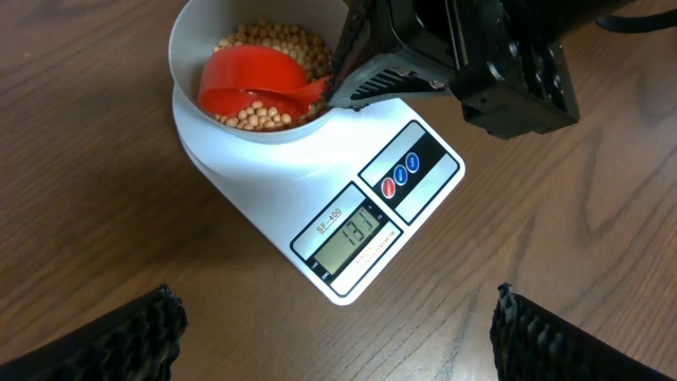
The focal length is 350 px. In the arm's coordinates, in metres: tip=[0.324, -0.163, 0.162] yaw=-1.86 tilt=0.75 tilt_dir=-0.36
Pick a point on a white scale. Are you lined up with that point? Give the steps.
White scale: pixel (340, 191)
Going straight down, the gripper lands at: (324, 302)
Gap right in the image: about 0.010 m
Gap up in the image: about 0.080 m
Image right, in the arm's axes = (cos(yaw), sin(yaw)) = (cos(-1.86), sin(-1.86)) = (-0.285, -0.958)
Image up, in the arm's axes = (-sin(yaw), cos(yaw)) = (0.958, -0.285)
Move = gap right * image right + gap up * image up = 0.010 * (-0.285, -0.958) + 0.080 * (0.958, -0.285) = (0.074, -0.032) m
Target = tip + move = (0.324, -0.163) + (0.074, -0.032) = (0.398, -0.195) m
Length of the move = sqrt(0.074^2 + (-0.032)^2) = 0.081 m
Lined up (within 0.02 m)? 0.081 >= 0.02, so no
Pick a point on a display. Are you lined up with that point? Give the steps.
Display: pixel (358, 229)
Going straight down, the gripper lands at: (324, 302)
Gap right in the image: about 0.023 m
Gap up in the image: about 0.052 m
Image right, in the arm's axes = (cos(yaw), sin(yaw)) = (cos(-1.86), sin(-1.86)) = (-0.285, -0.958)
Image up, in the arm's axes = (-sin(yaw), cos(yaw)) = (0.958, -0.285)
Move = gap right * image right + gap up * image up = 0.023 * (-0.285, -0.958) + 0.052 * (0.958, -0.285) = (0.043, -0.037) m
Target = tip + move = (0.324, -0.163) + (0.043, -0.037) = (0.367, -0.200) m
Length of the move = sqrt(0.043^2 + (-0.037)^2) = 0.057 m
Lined up (within 0.02 m)? 0.057 >= 0.02, so no
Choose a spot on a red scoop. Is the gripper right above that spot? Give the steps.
Red scoop: pixel (252, 73)
Going straight down, the gripper lands at: (324, 302)
Gap right in the image: about -0.043 m
Gap up in the image: about 0.116 m
Image right, in the arm's axes = (cos(yaw), sin(yaw)) = (cos(-1.86), sin(-1.86)) = (-0.285, -0.958)
Image up, in the arm's axes = (-sin(yaw), cos(yaw)) = (0.958, -0.285)
Move = gap right * image right + gap up * image up = -0.043 * (-0.285, -0.958) + 0.116 * (0.958, -0.285) = (0.123, 0.008) m
Target = tip + move = (0.324, -0.163) + (0.123, 0.008) = (0.447, -0.155) m
Length of the move = sqrt(0.123^2 + 0.008^2) = 0.123 m
Lined up (within 0.02 m)? 0.123 >= 0.02, so no
